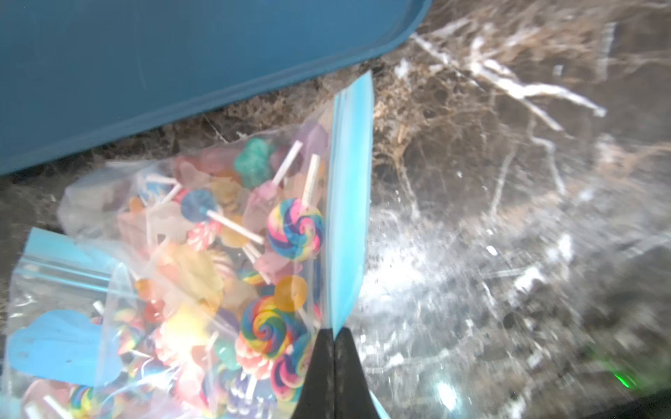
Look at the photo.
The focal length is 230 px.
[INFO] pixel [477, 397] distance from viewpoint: 158 millimeters.
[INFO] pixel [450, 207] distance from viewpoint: 138 millimeters.
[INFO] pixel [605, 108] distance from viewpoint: 132 millimeters.
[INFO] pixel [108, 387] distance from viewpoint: 123 millimeters.
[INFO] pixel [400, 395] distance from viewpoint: 156 millimeters.
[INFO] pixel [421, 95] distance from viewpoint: 128 millimeters.
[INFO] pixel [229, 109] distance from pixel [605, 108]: 209 millimeters.
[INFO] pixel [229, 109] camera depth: 126 millimeters.
